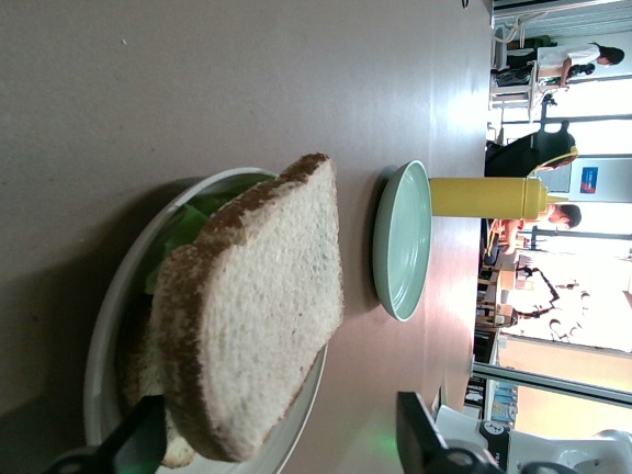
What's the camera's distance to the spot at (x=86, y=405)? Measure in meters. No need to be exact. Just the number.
0.17
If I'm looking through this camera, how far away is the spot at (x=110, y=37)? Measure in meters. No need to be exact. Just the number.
0.18
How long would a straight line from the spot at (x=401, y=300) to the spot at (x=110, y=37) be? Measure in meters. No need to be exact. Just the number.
0.47
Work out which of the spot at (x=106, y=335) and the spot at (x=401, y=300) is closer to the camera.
spot at (x=106, y=335)
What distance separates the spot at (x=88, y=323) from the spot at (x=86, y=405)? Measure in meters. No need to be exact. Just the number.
0.03
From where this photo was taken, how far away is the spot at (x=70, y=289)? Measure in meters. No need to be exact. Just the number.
0.17
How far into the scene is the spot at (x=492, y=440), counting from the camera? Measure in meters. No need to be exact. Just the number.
0.83
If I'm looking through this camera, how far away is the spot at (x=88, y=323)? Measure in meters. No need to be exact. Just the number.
0.18
